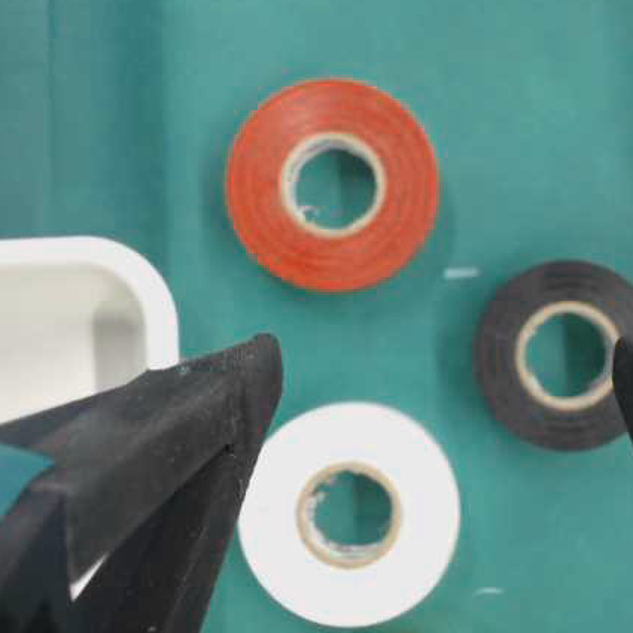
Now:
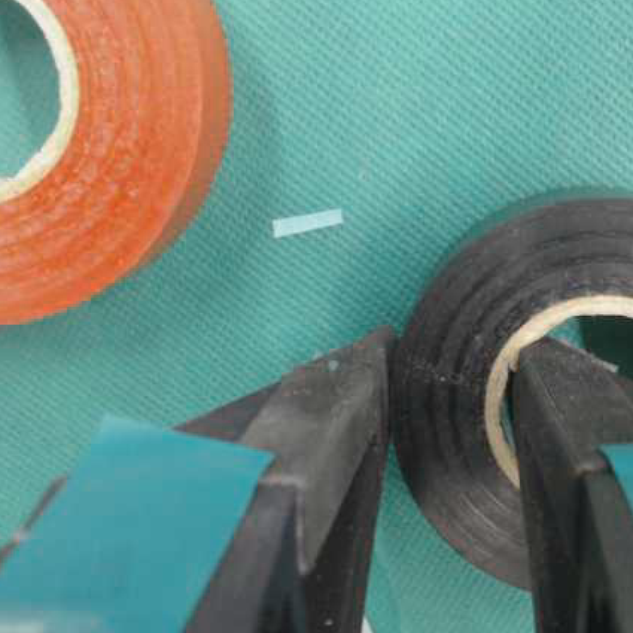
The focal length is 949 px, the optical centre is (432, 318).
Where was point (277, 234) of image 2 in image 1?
[447, 276]
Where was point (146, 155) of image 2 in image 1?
[406, 227]
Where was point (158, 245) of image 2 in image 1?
[398, 269]
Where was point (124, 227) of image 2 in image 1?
[391, 255]
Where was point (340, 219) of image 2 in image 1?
[477, 273]
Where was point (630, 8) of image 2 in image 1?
[619, 199]
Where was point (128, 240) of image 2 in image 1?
[391, 262]
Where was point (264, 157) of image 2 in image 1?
[447, 241]
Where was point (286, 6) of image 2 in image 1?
[468, 177]
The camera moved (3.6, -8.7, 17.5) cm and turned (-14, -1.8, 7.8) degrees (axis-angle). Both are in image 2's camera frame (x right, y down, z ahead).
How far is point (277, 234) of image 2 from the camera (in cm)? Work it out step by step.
Match in image 1: (447, 276)
Lens distortion: small
Without the rotation = (447, 276) rotated by (14, 1.8, -7.8) degrees = (456, 33)
Parallax in y = 33 − 234 = -201 px
Pixels from centre = 33 − 318 = -285 px
Depth = (focal length × move down − pixels from centre × move ahead) / parallax = (949 × (-8.7) − (-285) × 17.5) / (-201) = (-8256.3 − (-4987.5)) / (-201) = -3268.8 / (-201) = 16.3 cm
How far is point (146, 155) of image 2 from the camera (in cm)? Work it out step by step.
Match in image 1: (406, 227)
Lens distortion: small
Without the rotation = (406, 227) rotated by (14, 1.8, -7.8) degrees = (406, -14)
Parallax in x = 406 − 146 = 260 px
Pixels from centre = 406 − 432 = -26 px
Depth = (focal length × move right − pixels from centre × move ahead) / parallax = (949 × 3.6 − (-26) × 17.5) / 260 = (3416.4 − (-455)) / 260 = 3871.4 / 260 = 14.9 cm
